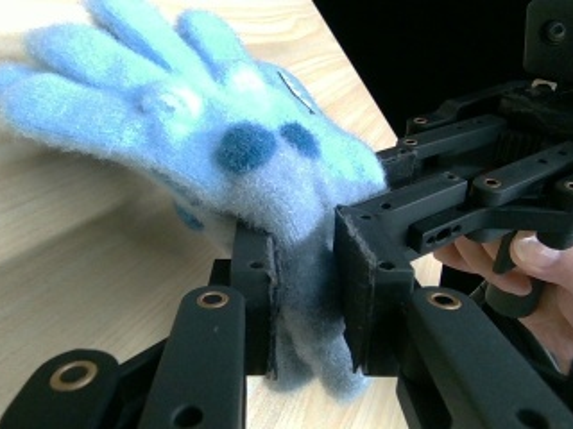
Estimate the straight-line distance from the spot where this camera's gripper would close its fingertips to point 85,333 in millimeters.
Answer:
72

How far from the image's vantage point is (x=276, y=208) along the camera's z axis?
89 millimetres

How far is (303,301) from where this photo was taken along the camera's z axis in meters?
0.09

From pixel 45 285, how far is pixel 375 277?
0.10 meters

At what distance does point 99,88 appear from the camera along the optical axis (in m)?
0.08

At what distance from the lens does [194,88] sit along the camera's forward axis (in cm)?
8.9

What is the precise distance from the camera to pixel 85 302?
0.389 ft

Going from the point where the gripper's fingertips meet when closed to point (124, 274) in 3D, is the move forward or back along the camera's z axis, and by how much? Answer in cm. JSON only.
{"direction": "forward", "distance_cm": 1.8}

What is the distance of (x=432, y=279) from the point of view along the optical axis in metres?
0.34

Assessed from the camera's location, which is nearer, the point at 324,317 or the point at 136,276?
the point at 324,317

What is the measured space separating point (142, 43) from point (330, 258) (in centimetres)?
6.9

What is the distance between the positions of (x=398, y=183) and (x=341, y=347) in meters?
0.07

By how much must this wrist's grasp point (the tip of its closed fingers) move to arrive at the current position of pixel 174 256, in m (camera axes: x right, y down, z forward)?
(-0.049, 0.009, 0.037)

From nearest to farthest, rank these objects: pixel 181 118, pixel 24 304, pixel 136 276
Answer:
1. pixel 181 118
2. pixel 24 304
3. pixel 136 276

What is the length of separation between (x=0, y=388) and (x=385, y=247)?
10.1 centimetres

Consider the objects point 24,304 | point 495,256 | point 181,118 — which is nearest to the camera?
point 181,118

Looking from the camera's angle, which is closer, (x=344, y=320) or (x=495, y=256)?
(x=344, y=320)

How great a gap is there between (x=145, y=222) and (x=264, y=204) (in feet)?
0.25

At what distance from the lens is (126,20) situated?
0.09 metres

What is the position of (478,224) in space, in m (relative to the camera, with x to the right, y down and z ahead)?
(0.058, 0.003, 0.120)

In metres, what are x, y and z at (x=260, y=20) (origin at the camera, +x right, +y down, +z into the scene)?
(-0.020, -0.146, 0.291)

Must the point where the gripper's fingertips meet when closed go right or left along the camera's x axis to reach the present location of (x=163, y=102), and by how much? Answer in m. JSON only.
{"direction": "left", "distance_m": 0.031}

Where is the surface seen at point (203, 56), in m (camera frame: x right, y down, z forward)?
(-0.022, -0.041, 0.100)

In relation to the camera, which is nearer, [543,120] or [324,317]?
[324,317]

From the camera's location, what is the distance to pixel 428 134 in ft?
0.51

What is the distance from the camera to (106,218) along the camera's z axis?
135 mm

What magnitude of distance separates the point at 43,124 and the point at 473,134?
0.15m
